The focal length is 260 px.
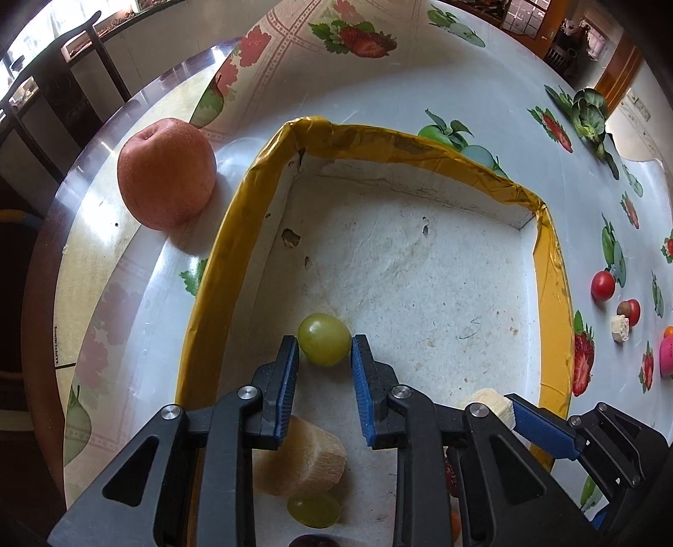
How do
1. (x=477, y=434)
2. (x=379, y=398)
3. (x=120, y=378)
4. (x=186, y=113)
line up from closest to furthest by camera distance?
1. (x=477, y=434)
2. (x=379, y=398)
3. (x=120, y=378)
4. (x=186, y=113)

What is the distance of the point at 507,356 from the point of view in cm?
13.0

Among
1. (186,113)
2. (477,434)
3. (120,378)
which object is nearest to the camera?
(477,434)

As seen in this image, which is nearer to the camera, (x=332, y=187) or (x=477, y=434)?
(x=477, y=434)

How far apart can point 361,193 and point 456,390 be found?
0.13 m

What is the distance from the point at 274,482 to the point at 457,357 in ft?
0.38

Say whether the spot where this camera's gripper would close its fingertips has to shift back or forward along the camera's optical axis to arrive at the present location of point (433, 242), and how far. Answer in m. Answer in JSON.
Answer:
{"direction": "forward", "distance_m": 0.023}

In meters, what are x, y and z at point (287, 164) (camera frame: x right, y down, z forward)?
(-0.021, -0.063, 0.135)

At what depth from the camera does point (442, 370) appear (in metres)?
0.13

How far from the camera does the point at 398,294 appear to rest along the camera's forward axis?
143 mm

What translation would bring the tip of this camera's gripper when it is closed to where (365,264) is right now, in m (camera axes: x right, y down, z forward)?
(0.024, -0.042, 0.016)

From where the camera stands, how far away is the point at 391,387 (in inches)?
3.17

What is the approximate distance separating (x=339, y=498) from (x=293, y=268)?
0.439 ft

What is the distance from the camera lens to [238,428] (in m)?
0.06

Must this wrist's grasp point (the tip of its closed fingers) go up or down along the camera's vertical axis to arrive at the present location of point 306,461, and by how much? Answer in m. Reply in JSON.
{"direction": "down", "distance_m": 0.036}

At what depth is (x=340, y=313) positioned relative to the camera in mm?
138

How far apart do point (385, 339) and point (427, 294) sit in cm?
3.7

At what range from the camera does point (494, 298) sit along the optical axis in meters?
0.14

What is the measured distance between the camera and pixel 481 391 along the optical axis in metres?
0.11

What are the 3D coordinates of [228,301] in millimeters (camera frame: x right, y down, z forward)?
(-42, 11, 108)

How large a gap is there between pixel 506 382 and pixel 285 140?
0.637ft

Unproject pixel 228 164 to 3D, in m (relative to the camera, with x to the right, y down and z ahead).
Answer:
(-0.072, -0.084, 0.173)

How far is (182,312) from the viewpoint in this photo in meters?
0.14

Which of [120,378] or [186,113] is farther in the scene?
[186,113]

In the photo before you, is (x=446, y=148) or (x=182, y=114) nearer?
(x=446, y=148)

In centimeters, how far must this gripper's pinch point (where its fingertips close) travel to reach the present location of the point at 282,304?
3.0

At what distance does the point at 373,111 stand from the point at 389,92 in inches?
1.22
